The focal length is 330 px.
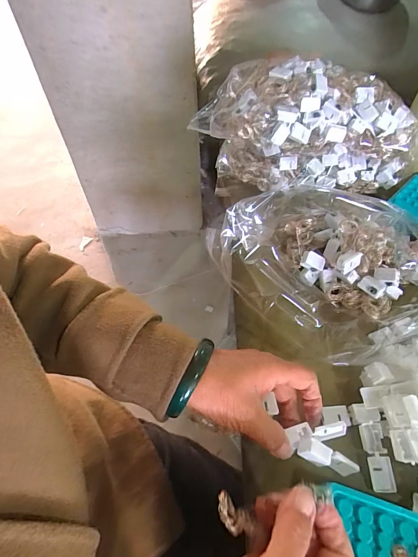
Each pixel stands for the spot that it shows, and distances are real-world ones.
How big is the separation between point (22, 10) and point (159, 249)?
2.751ft

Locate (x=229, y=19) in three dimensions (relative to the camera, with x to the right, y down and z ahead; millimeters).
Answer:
(69, -888, 1097)

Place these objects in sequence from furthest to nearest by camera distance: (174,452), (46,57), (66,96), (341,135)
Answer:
(66,96) > (46,57) > (174,452) > (341,135)

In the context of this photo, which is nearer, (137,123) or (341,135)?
(341,135)

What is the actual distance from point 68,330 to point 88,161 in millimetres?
966

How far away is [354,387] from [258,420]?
0.14 m

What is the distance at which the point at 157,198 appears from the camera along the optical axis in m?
1.23

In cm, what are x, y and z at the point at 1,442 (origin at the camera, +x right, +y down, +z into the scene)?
(-10.5, 8.2, 17.3)

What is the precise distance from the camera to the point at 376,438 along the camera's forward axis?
12.40 inches

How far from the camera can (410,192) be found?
45.4 centimetres

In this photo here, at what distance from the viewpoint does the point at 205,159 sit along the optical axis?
4.572 ft

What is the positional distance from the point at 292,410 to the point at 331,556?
0.356 ft

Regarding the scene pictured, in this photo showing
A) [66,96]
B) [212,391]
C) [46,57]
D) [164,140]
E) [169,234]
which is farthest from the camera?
[169,234]

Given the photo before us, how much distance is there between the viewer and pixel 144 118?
0.95m

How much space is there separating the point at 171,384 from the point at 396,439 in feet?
0.70

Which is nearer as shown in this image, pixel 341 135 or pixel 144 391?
pixel 144 391

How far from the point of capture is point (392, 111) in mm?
413

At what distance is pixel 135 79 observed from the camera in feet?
2.80

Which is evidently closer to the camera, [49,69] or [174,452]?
[174,452]

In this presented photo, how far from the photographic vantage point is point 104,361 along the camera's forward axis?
27.6cm

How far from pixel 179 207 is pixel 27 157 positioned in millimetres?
1028

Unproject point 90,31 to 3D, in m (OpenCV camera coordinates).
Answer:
(-0.281, -0.589, 0.767)

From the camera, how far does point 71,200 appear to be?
1.53 m
